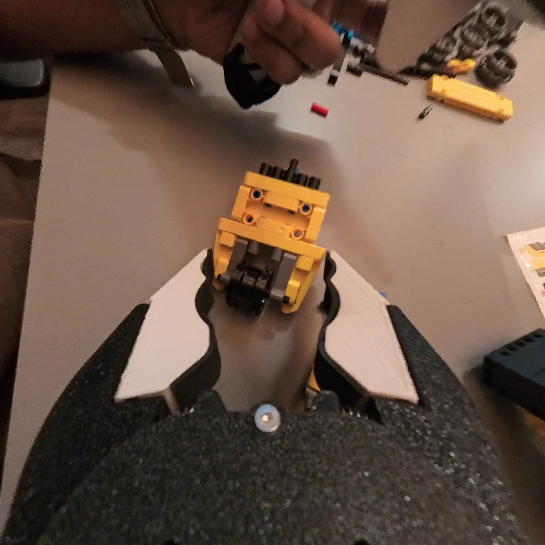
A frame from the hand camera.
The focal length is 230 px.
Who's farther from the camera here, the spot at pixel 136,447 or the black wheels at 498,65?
the black wheels at 498,65

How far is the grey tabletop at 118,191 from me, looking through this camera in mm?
approximately 166 mm

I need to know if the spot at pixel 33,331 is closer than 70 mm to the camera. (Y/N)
N

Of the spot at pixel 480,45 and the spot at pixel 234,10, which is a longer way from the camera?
the spot at pixel 480,45

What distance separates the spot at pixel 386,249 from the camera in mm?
approximately 185 mm

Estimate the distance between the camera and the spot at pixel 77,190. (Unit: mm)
approximately 162 mm

